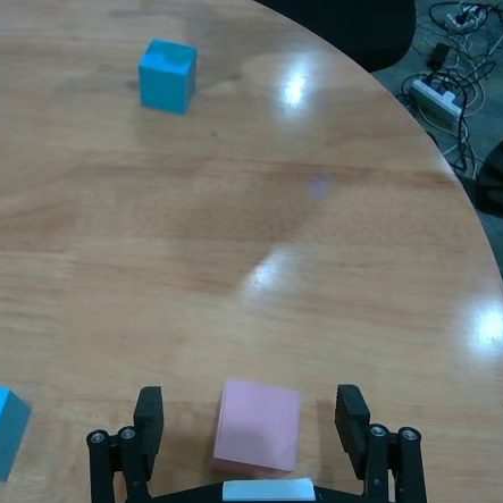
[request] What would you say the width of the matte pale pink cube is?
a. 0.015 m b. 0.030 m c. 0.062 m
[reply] b
